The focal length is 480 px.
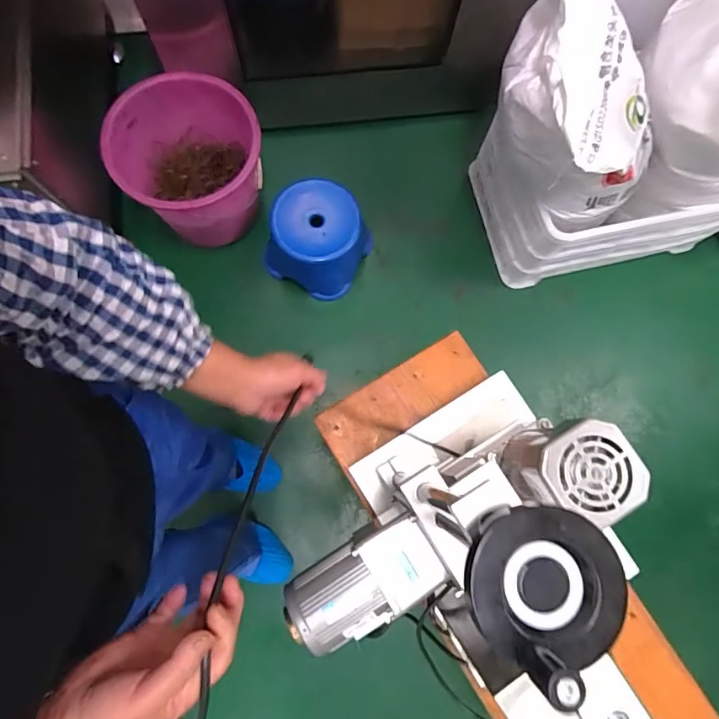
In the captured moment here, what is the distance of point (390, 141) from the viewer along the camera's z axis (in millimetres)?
1516

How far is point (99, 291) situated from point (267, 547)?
3.138 feet

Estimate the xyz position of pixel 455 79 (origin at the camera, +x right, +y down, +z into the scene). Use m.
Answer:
(0.262, -0.761, 1.300)

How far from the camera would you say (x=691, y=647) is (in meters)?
1.05

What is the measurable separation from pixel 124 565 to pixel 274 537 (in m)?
0.90

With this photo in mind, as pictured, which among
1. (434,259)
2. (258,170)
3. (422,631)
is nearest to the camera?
(422,631)

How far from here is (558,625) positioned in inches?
9.23

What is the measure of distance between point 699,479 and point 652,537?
311 mm

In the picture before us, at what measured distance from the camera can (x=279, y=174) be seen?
148.8 centimetres

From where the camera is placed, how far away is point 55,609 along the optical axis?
0.34m

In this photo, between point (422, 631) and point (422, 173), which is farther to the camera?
point (422, 173)

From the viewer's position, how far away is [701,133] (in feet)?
2.86

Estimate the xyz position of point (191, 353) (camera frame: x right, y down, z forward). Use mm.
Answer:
(-154, -6, 437)

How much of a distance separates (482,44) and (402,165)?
398mm

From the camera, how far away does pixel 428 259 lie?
146.8 cm

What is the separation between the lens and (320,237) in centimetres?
121.7

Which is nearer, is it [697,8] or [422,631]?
[422,631]

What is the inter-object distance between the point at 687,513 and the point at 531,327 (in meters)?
0.62

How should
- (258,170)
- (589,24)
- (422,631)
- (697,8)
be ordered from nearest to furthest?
1. (422,631)
2. (589,24)
3. (697,8)
4. (258,170)

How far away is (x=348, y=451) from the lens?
79.9 centimetres

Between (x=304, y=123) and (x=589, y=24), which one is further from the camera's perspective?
(x=304, y=123)

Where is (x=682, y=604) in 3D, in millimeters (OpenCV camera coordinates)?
(737, 558, 1091)

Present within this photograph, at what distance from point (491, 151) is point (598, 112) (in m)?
0.56
